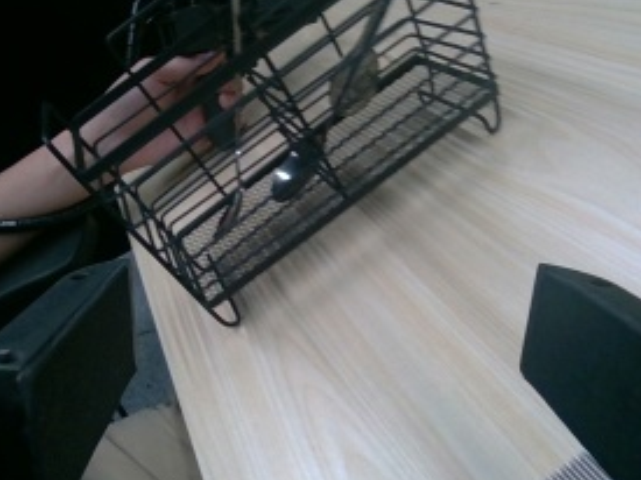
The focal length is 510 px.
Q: Please tell me the depth of the point seen at (287,175) as seen from the camera. (in cm) Roughly is fine.
A: 31
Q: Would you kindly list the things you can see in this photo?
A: I can see a black wire basket with utensil-like items in it, a light wooden table, a person's hand and arm, a black cable, and two dark gripper jaws.
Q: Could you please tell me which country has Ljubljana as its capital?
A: Slovenia
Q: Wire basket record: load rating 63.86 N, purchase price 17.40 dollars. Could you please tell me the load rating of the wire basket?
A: The load rating of the wire basket is 63.86 N.
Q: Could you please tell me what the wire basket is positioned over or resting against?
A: The wire basket is at the light wood-grain tabletop, tilted in the view.
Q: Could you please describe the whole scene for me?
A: A black wire rack with a mesh base and some utensil-like items inside appears at a light wood-grain table. A person's hand and forearm are visible behind it on the left, near a dark cable. Two dark gripper jaws show at the left and right edges of the view.
